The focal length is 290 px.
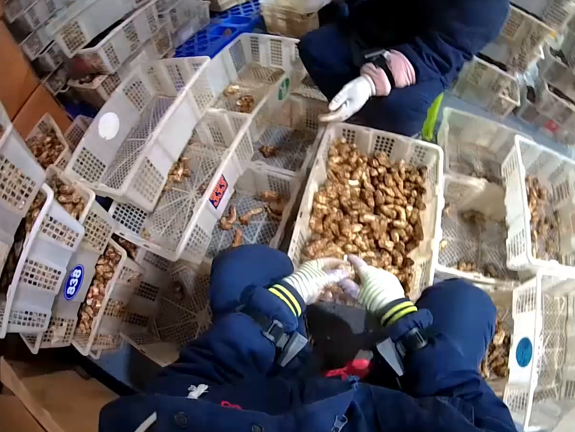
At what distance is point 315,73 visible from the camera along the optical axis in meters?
0.919

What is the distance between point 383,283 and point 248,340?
0.262 m

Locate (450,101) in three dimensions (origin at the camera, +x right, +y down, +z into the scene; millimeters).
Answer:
(876, -669, 1353)

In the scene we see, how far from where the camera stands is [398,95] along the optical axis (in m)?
0.701

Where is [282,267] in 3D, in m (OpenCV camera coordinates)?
(-0.011, 0.108, 0.604)

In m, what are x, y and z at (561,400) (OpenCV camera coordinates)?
(0.904, 0.633, 0.494)

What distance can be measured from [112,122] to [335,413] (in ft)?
3.505

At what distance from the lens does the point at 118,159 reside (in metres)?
0.912

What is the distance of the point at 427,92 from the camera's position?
69.9 cm

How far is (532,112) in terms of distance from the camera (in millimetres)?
1086

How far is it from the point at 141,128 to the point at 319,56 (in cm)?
67.1

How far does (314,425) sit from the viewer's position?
19.6 centimetres

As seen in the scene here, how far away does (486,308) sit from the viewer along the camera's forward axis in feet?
1.452

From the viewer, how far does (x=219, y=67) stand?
1144mm

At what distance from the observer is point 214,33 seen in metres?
1.531

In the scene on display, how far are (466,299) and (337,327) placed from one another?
509 millimetres

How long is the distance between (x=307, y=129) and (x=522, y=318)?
1.109 meters

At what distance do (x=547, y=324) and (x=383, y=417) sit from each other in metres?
0.877
